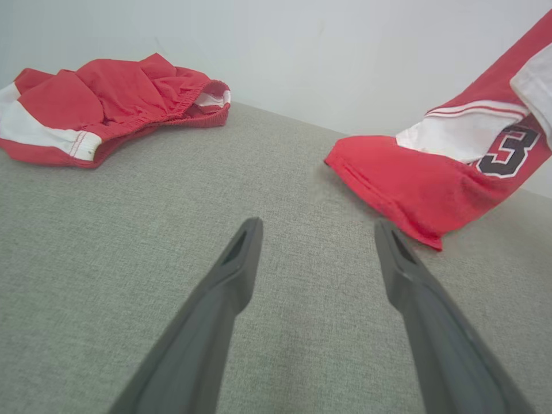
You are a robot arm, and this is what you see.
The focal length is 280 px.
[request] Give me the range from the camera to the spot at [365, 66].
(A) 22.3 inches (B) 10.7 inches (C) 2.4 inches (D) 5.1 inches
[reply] A
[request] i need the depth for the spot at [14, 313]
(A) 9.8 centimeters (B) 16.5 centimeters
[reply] B
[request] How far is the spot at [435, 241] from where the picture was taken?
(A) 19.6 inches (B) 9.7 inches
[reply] B
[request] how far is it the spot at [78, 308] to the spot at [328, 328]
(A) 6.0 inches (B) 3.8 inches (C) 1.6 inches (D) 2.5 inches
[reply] A
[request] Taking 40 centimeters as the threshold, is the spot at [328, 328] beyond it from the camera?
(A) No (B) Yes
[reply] A
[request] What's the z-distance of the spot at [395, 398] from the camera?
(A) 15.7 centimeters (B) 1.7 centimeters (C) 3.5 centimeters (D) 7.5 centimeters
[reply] A
